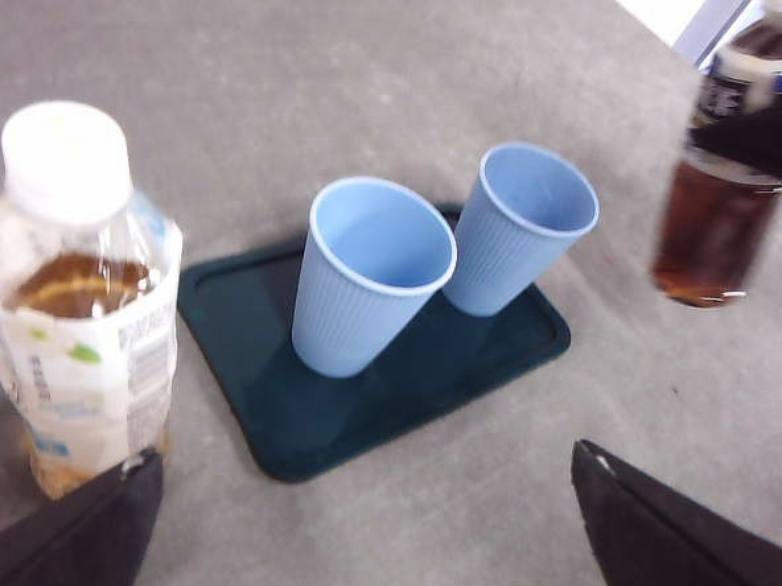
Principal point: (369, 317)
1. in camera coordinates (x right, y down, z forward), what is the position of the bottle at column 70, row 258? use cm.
-8.6, -1.7, 17.4
